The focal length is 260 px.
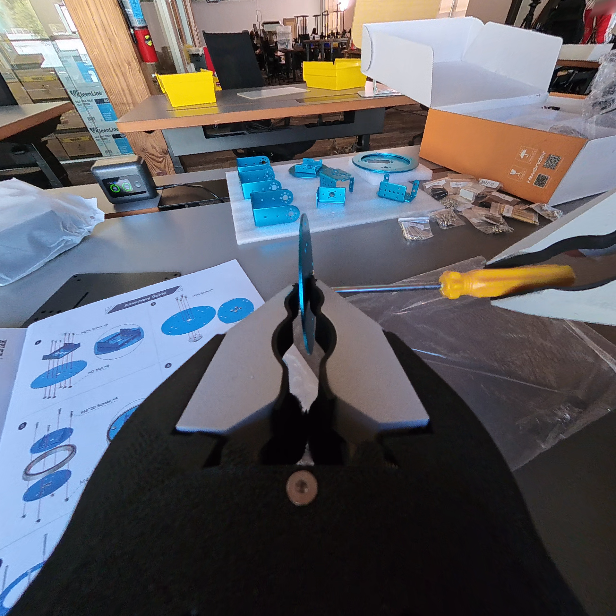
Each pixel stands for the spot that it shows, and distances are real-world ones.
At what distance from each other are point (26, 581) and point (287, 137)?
1335 mm

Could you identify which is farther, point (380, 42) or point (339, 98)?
point (339, 98)

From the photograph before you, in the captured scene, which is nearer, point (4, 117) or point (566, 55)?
point (4, 117)

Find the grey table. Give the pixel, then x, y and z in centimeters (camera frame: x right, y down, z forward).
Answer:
(186, 240), at (-16.7, -9.4, 35.6)

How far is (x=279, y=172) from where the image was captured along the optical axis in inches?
20.15

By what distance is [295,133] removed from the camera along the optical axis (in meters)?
1.129

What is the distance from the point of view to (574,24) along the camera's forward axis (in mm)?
2615

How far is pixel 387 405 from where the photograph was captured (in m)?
0.070

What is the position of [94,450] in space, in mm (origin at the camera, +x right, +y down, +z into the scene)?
(-141, 94, 170)

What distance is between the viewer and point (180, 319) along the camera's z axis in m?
0.252

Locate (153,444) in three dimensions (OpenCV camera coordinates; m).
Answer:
(-0.036, 0.032, 0.060)

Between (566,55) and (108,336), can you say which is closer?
(108,336)

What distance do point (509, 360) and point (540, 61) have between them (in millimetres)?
779

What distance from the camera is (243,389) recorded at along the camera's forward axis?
74 mm

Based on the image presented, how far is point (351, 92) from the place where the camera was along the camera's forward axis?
3.861ft

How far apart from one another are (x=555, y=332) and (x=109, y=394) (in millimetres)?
371

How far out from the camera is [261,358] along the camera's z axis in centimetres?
8.4

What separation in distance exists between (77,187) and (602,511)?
79.5cm
